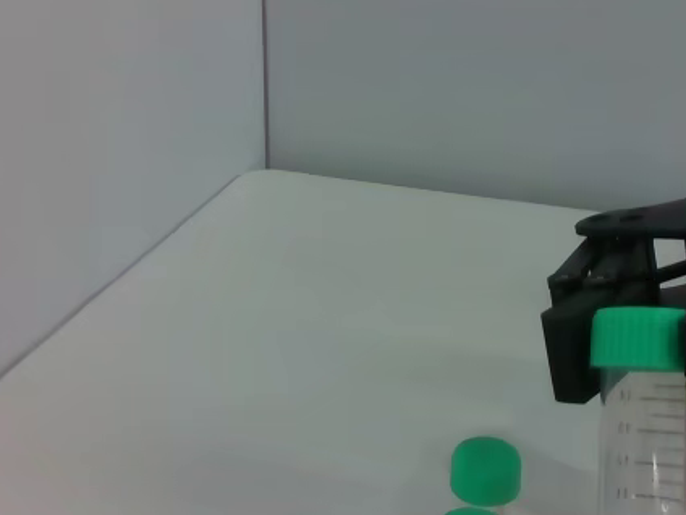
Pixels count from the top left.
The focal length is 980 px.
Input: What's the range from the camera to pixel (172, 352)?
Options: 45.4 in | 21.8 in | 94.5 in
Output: 21.8 in
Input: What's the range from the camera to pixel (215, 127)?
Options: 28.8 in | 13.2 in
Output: 28.8 in
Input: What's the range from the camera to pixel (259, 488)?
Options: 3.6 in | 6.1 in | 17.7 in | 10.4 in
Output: 17.7 in
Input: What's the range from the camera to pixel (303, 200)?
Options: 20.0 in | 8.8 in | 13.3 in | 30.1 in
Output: 30.1 in
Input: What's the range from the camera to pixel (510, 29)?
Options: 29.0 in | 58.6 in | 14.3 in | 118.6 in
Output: 29.0 in
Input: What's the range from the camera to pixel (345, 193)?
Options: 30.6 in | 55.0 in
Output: 30.6 in
